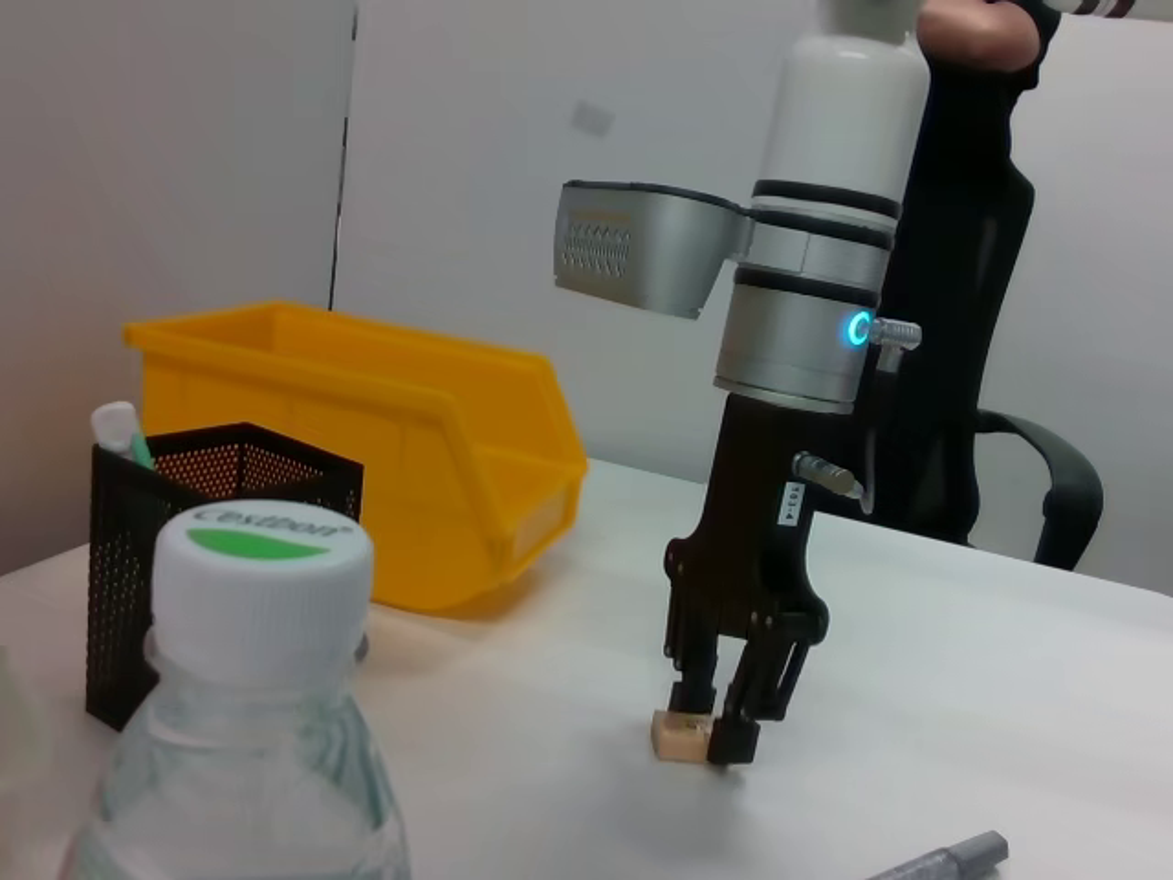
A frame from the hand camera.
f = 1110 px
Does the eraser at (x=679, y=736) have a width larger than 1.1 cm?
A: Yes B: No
A
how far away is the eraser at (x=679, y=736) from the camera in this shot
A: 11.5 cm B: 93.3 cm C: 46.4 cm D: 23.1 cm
C
